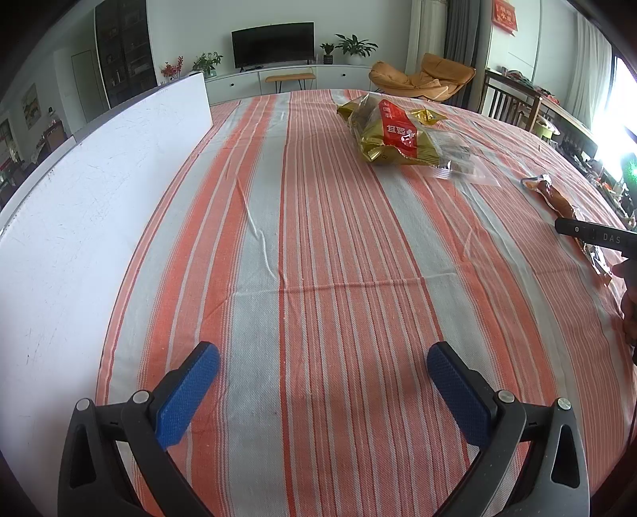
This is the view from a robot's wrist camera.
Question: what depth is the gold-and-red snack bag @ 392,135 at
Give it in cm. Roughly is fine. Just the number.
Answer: 18

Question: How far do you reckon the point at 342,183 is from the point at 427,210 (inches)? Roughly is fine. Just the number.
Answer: 3

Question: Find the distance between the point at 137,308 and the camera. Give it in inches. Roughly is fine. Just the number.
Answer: 5

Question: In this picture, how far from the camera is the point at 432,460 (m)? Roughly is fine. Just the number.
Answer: 0.08

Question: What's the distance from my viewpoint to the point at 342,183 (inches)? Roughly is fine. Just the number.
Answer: 8

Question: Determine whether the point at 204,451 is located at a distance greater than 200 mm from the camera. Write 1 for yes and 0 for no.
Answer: 0

